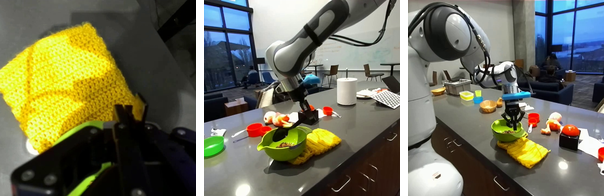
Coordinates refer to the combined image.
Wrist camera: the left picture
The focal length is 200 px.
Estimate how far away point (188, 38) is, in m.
1.26
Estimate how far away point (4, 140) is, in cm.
30.8
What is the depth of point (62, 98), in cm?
29.0
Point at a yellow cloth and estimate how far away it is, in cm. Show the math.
Location: (61, 79)
Endpoints: (19, 122), (115, 63)
Size in pixels = √((115 − 19)² + (122 − 63)²) = 113 px
Physical size ≈ 16.5 cm
Distance from the camera = focal length × physical size ÷ size in pixels = 200 × 16.5 ÷ 113 = 29.2 cm
